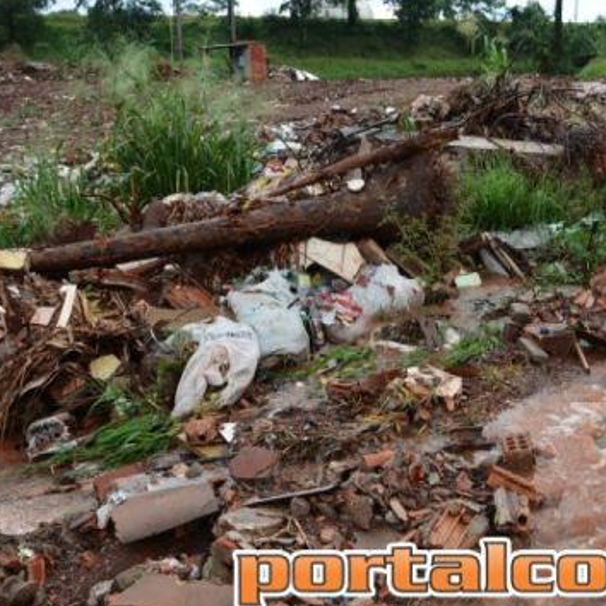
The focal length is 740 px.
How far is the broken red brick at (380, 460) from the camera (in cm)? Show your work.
Opposite edges: (362, 462), (394, 453)
Real size: about 12.6 cm
Size in pixels = sqrt((394 - 362)^2 + (462 - 453)^2) = 33 px
Distance from the camera = focal length * real size / size in pixels = 740 * 12.6 / 33 = 282.5 cm
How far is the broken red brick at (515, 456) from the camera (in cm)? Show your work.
Opposite edges: (517, 433), (517, 473)
Real size: about 14.8 cm
Size in pixels = 473 - 433 = 40 px
Distance from the camera = focal length * real size / size in pixels = 740 * 14.8 / 40 = 273.8 cm
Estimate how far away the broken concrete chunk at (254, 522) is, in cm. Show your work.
Opposite edges: (216, 520), (285, 522)
Real size: about 22.5 cm
Size in pixels = sqrt((285 - 216)^2 + (522 - 520)^2) = 69 px
Distance from the camera = focal length * real size / size in pixels = 740 * 22.5 / 69 = 241.3 cm
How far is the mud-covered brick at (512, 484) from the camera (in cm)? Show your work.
Opposite edges: (489, 473), (543, 497)
Real size: about 21.1 cm
Size in pixels = sqrt((543 - 489)^2 + (497 - 473)^2) = 59 px
Distance from the camera = focal length * real size / size in pixels = 740 * 21.1 / 59 = 264.6 cm
